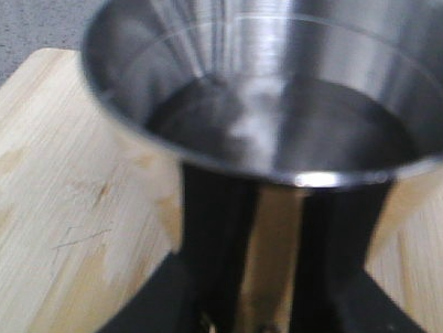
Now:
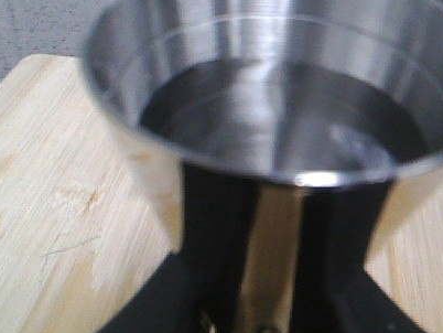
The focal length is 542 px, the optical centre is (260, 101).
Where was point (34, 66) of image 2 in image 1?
[44, 60]
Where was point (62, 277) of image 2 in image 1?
[73, 269]
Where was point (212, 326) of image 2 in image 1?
on the gripper
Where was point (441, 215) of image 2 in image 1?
out of view
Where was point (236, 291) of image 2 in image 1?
on the gripper
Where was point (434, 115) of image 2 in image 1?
on the gripper
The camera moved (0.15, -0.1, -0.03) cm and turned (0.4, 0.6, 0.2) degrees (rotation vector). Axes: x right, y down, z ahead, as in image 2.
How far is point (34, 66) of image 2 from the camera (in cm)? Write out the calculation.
Same point in image 1: (44, 60)
Lens distortion: small
With the camera's turn undone = (44, 60) rotated by (-0.4, -0.6, -0.2) degrees = (37, 64)
Parallax in x = 37 - 34 = 3 px, too small to triangulate
Depth ≈ 28.9 cm
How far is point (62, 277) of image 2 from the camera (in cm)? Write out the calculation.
Same point in image 1: (73, 269)
Lens distortion: small
With the camera's turn undone = (73, 269) rotated by (-0.4, -0.6, -0.2) degrees = (67, 274)
Parallax in x = 67 - 62 = 5 px, too small to triangulate
Depth ≈ 18.4 cm
